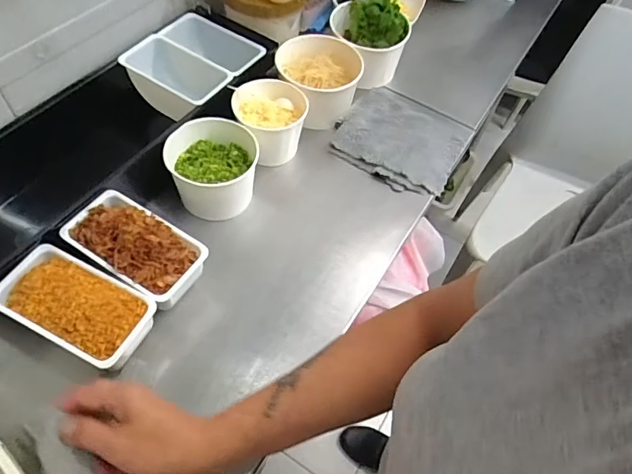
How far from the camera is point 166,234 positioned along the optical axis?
480 millimetres

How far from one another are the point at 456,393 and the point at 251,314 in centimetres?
30.6

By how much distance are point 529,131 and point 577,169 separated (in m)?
0.173

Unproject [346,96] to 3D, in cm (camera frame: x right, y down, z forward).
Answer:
(4.3, -20.0, 65.4)

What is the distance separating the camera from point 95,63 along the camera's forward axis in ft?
2.088

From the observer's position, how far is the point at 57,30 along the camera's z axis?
1.836ft

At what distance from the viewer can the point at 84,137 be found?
2.099ft

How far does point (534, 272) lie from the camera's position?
236mm

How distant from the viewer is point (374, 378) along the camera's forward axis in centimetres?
38.6

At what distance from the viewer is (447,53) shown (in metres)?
1.033

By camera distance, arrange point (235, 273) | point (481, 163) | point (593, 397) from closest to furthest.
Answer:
point (593, 397) < point (235, 273) < point (481, 163)

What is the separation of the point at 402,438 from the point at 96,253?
34.7cm

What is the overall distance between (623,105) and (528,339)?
118.0 cm

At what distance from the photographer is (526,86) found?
1.456 m

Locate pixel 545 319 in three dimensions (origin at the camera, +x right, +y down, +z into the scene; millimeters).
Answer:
(114, 41, 230)

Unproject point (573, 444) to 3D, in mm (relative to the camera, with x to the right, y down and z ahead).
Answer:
(111, 90, 199)

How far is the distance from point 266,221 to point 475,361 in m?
0.401

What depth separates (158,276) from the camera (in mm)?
456

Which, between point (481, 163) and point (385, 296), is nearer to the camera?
point (385, 296)

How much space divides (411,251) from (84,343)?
1.848ft

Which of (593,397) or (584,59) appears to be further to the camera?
(584,59)

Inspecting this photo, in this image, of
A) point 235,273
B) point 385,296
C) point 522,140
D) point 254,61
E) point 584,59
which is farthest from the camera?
point 522,140

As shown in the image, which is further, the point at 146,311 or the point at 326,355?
the point at 146,311
